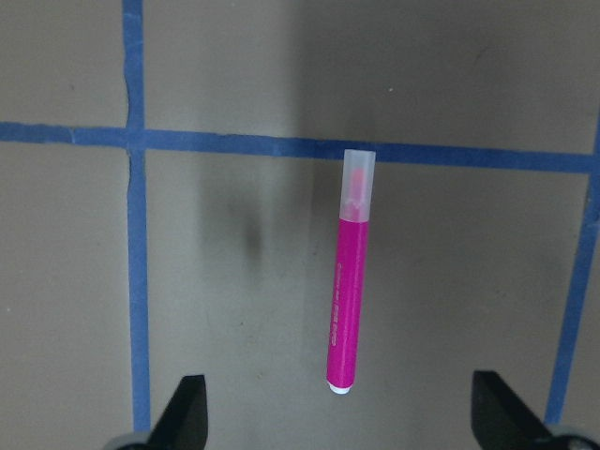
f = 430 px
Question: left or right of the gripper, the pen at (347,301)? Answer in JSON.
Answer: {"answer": "right"}

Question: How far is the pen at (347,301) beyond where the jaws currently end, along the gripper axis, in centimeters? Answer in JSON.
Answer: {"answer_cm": 5.9}

